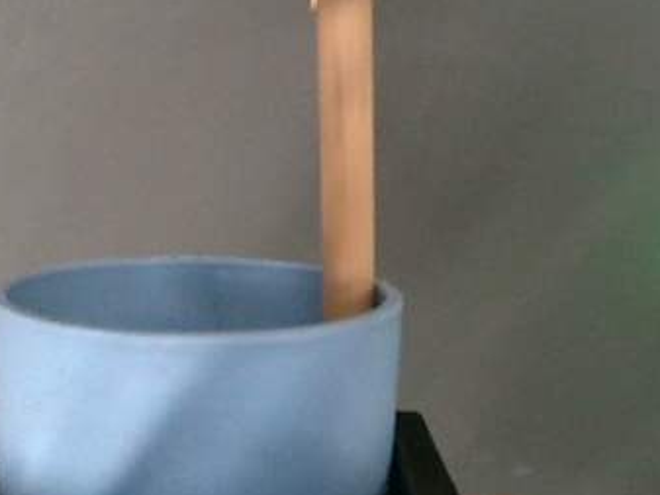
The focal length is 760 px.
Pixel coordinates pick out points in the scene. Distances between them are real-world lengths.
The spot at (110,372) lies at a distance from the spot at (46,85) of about 421 mm.
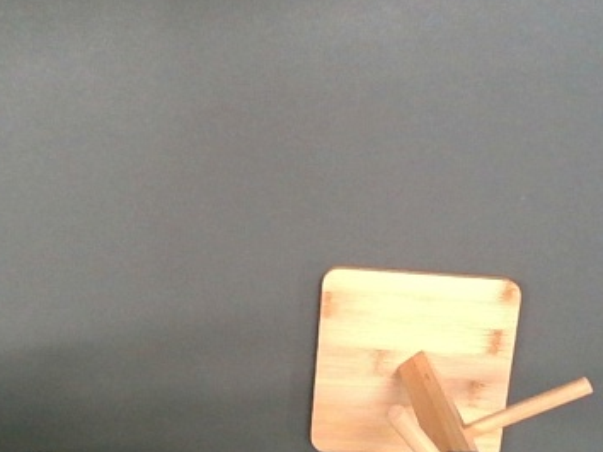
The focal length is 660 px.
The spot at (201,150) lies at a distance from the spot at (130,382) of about 209 mm.
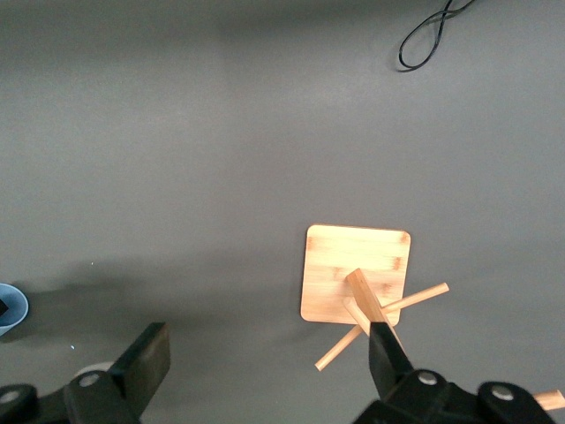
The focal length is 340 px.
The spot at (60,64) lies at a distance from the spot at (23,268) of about 340 mm.
